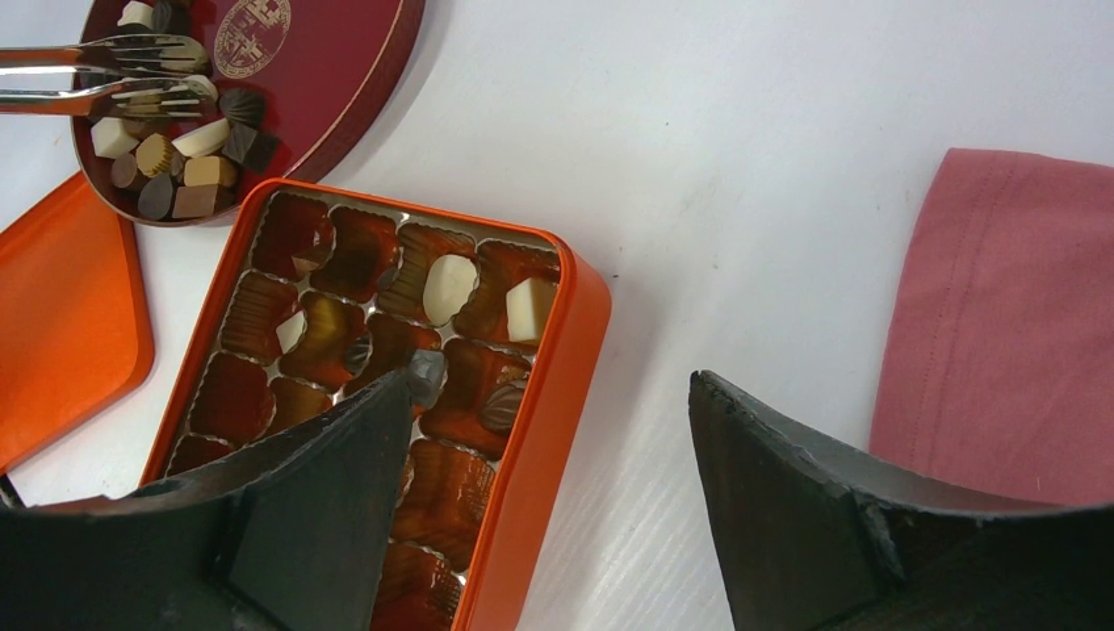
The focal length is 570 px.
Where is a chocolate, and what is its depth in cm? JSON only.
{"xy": [248, 145], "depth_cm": 34.8}
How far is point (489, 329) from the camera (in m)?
0.26
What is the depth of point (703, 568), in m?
0.23
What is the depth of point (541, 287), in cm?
24.8
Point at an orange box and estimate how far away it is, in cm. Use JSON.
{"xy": [516, 253], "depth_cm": 24.1}
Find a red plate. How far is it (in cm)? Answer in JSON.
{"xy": [318, 51], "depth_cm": 36.4}
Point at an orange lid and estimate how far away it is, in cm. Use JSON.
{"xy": [75, 321], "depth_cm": 39.8}
